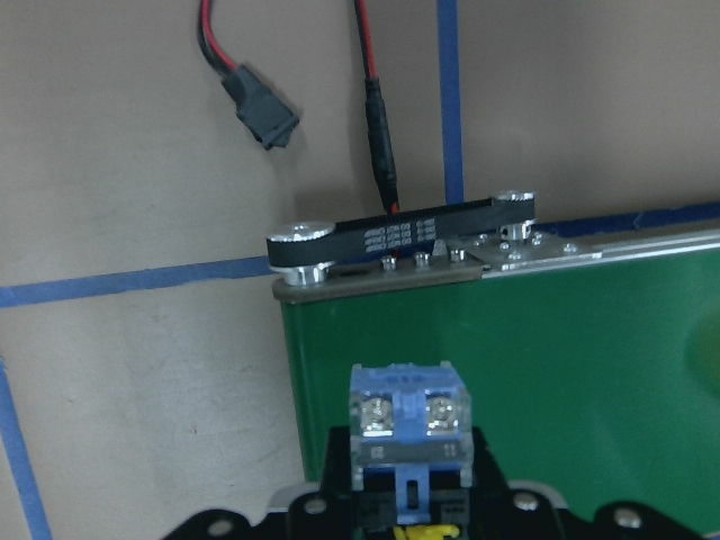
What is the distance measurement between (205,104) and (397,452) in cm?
18.6

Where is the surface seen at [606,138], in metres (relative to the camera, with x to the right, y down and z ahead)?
(0.131, -0.071, 0.279)

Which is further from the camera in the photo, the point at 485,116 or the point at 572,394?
the point at 485,116

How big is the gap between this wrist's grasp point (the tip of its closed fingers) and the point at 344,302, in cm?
6.4

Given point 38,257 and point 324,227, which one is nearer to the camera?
point 324,227

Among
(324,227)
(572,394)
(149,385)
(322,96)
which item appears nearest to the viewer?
(324,227)

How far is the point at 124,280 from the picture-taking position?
0.26 metres

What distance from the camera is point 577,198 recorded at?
0.28 metres

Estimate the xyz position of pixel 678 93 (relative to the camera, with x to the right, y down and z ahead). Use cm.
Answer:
(17.0, -9.6, 28.0)

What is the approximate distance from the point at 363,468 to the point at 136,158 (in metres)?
0.19

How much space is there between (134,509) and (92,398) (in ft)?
0.23

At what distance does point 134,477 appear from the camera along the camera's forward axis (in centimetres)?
28.2

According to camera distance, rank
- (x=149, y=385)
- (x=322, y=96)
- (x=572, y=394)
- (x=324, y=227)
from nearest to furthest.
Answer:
(x=324, y=227)
(x=572, y=394)
(x=322, y=96)
(x=149, y=385)

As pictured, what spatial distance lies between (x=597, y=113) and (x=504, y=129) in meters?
0.05

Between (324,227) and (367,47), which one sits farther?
(367,47)

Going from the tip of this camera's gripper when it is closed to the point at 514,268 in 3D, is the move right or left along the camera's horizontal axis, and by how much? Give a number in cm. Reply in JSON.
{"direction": "right", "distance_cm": 4.9}

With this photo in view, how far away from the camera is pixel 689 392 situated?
240mm

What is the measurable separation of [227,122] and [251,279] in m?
0.08

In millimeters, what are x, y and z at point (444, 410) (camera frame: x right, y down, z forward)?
(21, 35, 132)

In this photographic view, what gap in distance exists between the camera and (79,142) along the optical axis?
0.24 meters

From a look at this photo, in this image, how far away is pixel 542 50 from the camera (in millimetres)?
263

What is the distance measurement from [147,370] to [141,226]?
7.5 centimetres

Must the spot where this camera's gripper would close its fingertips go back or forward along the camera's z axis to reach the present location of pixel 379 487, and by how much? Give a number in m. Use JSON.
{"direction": "back", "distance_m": 0.034}

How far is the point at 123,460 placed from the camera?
0.915 feet

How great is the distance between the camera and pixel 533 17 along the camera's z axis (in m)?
0.26

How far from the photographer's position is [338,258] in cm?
19.8

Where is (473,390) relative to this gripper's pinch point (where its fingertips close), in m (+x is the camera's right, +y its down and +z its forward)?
(0.034, -0.007, 0.061)
